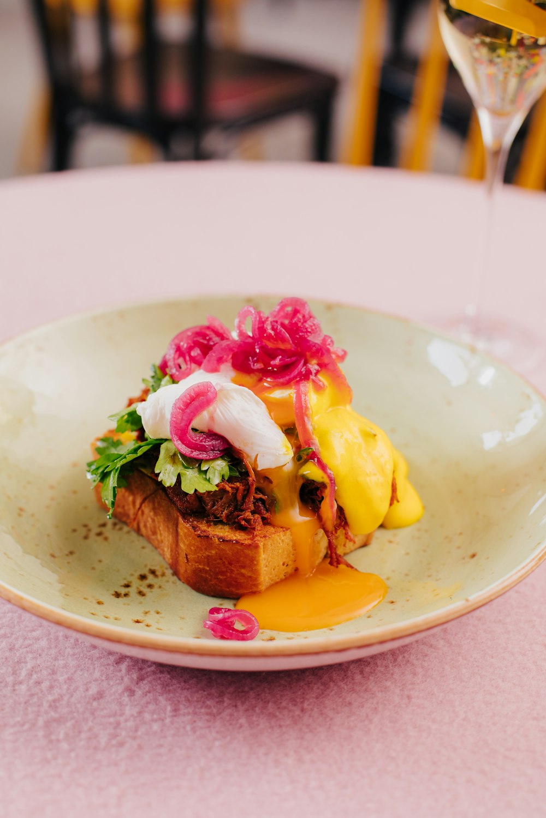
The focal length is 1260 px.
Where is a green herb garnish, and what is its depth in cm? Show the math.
Location: (116, 464)
Edge pixels: (101, 495), (132, 440)
Apparent span = sqrt((132 - 101)**2 + (495 - 440)**2) = 63 px
Actual span ~ 2.8 cm
Distance from the camera = focal length * actual span / apparent span = 1260 * 2.8 / 63 = 56.0 cm
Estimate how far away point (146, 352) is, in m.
0.640
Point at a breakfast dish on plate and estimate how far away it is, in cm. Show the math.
Location: (257, 472)
Edge pixels: (181, 332), (336, 621)
Apparent span = sqrt((336 - 181)**2 + (621 - 332)**2) = 328 px
Actual span ~ 13.9 cm
Distance from the camera = focal length * actual span / apparent span = 1260 * 13.9 / 328 = 53.4 cm
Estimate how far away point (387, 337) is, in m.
0.637
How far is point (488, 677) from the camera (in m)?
0.490
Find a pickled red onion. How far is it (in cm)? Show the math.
Location: (278, 346)
Edge pixels: (213, 349), (344, 351)
Apparent span = sqrt((344 - 213)**2 + (351 - 349)**2) = 131 px
Actual span ~ 5.7 cm
Distance from the camera = focal length * actual span / apparent span = 1260 * 5.7 / 131 = 54.8 cm
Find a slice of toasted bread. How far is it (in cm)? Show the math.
Location: (214, 543)
Edge pixels: (98, 499), (366, 543)
Apparent span = sqrt((366 - 98)**2 + (543 - 499)**2) = 272 px
Actual span ~ 11.3 cm
Distance from the camera = focal length * actual span / apparent span = 1260 * 11.3 / 272 = 52.3 cm
